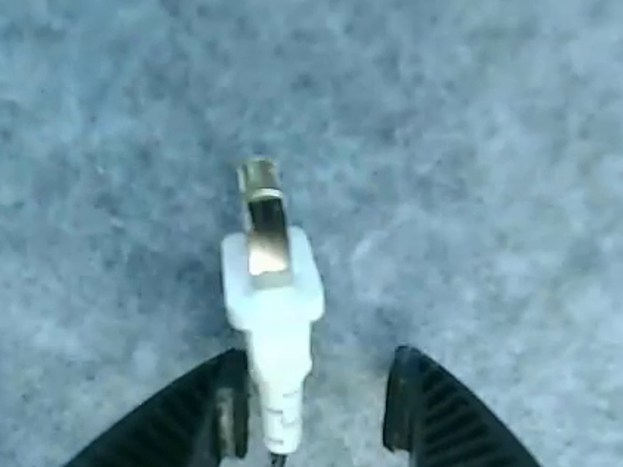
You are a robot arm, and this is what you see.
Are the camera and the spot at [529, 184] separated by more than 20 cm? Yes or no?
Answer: No
